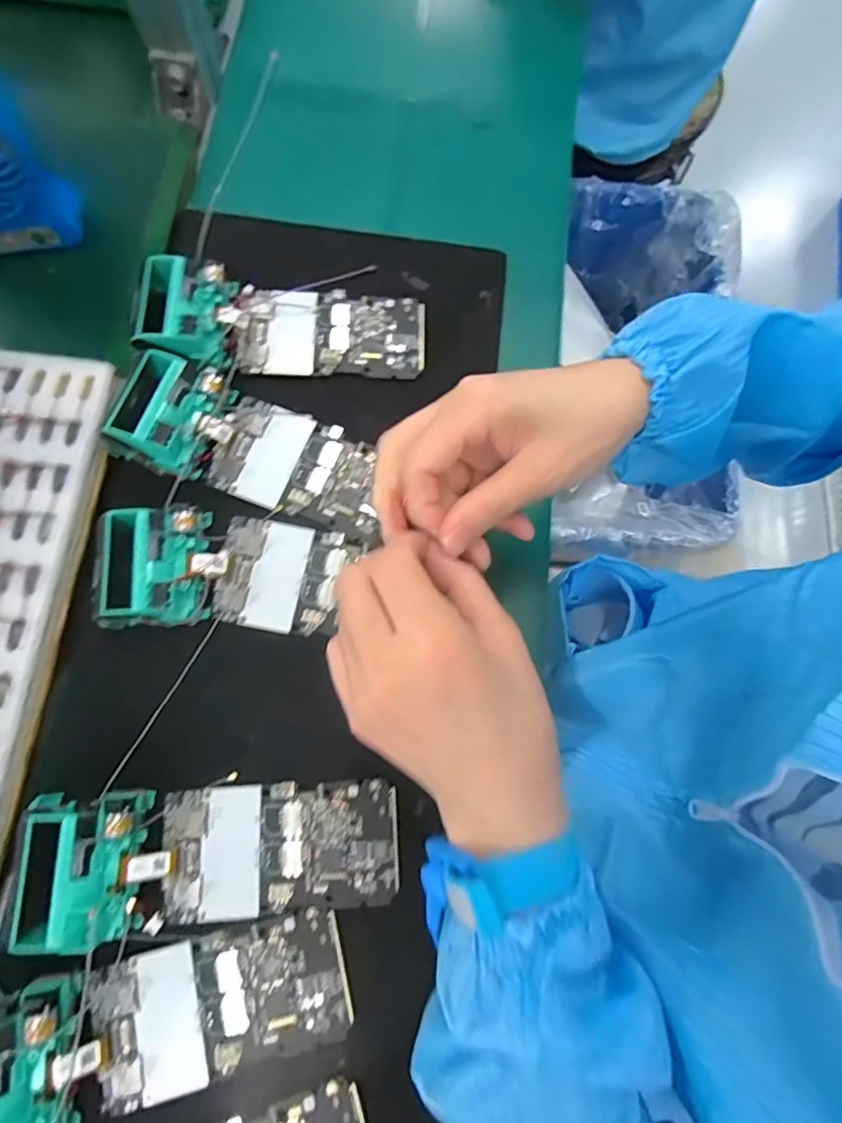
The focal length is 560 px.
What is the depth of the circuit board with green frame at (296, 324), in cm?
39.3
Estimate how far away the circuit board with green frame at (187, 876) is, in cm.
30.7
